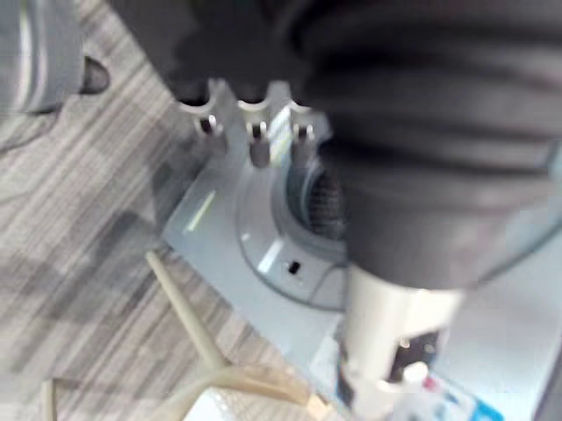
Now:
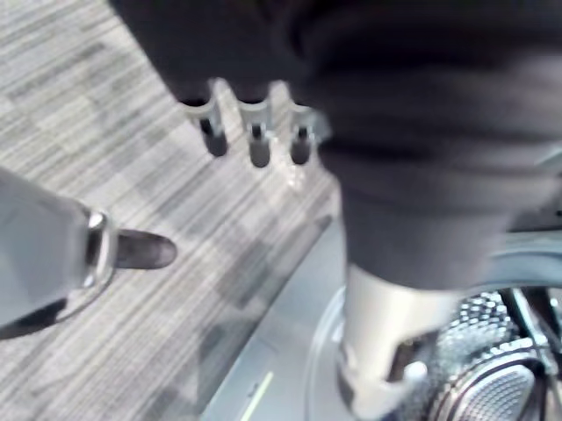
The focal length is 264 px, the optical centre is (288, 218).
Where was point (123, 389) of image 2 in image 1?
[84, 207]
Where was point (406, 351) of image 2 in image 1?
on the gripper
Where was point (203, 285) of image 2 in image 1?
[145, 122]
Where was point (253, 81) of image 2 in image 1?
on the gripper
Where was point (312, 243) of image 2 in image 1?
hidden
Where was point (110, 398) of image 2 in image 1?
[73, 213]
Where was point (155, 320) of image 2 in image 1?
[102, 150]
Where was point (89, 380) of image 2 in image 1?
[49, 196]
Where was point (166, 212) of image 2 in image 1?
[90, 36]
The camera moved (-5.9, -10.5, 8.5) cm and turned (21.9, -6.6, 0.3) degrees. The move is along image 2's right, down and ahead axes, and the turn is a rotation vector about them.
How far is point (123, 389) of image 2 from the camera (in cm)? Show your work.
Same point in image 1: (84, 207)
Lens distortion: small
Without the rotation = (84, 207) rotated by (-21.9, 6.6, -0.3) degrees = (119, 309)
Disparity in y = 309 - 389 = -80 px
Pixels from centre = 309 - 218 = 91 px
Depth = (focal length * move down - pixels from centre * move ahead) / disparity = (264 * (-10.5) - 91 * 8.5) / (-80) = (-2772 - 773.5) / (-80) = -3545.5 / (-80) = 44.3 cm
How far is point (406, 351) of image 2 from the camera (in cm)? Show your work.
Same point in image 1: it moves with the camera, so can't triangulate
Depth: about 5.9 cm
